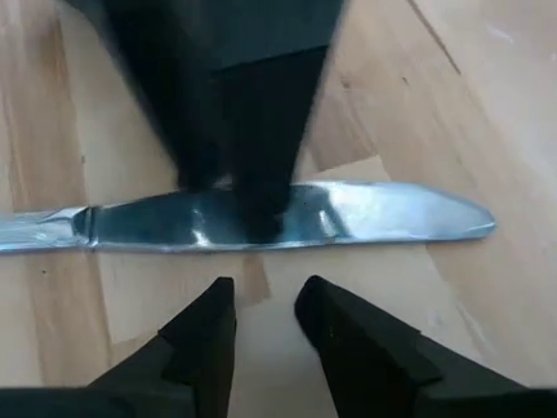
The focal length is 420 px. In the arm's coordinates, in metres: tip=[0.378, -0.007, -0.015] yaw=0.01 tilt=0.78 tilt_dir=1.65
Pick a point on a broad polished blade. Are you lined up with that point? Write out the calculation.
Broad polished blade: pixel (347, 217)
Going straight down, the gripper lands at: (283, 301)
Gap right in the image: about 0.017 m
Gap up in the image: about 0.020 m
Image right, in the arm's axes = (cos(yaw), sin(yaw)) = (cos(0.01), sin(0.01)) = (1.000, 0.010)
Image up, in the arm's axes = (-sin(yaw), cos(yaw)) = (-0.010, 1.000)
Move = gap right * image right + gap up * image up = 0.017 * (1.000, 0.010) + 0.020 * (-0.010, 1.000) = (0.017, 0.020) m
Target = tip + move = (0.378, -0.007) + (0.017, 0.020) = (0.395, 0.013) m
Length of the move = sqrt(0.017^2 + 0.020^2) = 0.026 m
Lined up (within 0.02 m)? 0.026 >= 0.02, so no
